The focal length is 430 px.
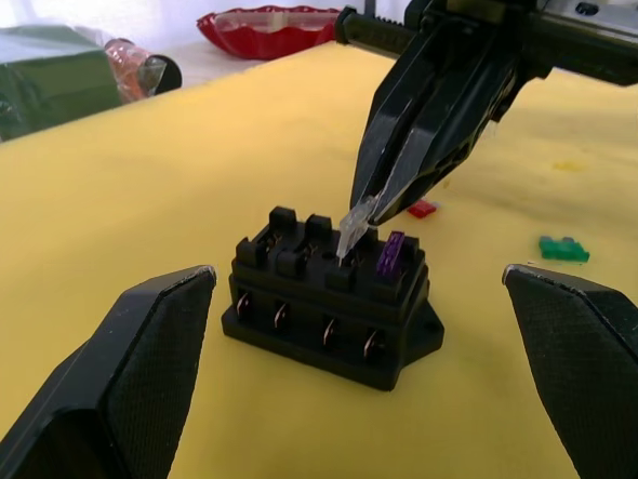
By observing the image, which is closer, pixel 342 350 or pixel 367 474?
pixel 367 474

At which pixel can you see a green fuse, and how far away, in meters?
(565, 248), 0.186 meters

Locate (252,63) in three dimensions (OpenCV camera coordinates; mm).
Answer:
(-92, -243, 590)

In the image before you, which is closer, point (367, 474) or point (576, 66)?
point (367, 474)

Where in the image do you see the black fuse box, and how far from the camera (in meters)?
(331, 310), 0.137 meters

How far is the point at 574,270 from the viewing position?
0.177 meters

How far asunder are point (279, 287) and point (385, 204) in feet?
0.147

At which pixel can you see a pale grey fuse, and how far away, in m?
(353, 223), 0.137 m

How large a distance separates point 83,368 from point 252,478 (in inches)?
2.50

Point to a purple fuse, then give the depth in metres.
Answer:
(389, 254), 0.136 metres

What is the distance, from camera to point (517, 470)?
0.344 ft

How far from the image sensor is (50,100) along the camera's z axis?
0.366 metres

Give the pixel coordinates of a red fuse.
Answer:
(420,208)

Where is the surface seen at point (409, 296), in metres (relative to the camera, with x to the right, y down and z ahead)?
(0.029, 0.018, 0.135)

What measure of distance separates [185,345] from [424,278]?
0.297 ft

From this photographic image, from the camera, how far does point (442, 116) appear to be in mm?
130

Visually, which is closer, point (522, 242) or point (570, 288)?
point (570, 288)

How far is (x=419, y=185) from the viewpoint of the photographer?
0.440ft

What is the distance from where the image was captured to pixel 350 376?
13.6cm

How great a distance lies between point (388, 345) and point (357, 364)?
0.012 metres

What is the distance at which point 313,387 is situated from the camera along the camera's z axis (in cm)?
13.5

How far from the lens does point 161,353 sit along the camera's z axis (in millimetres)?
71
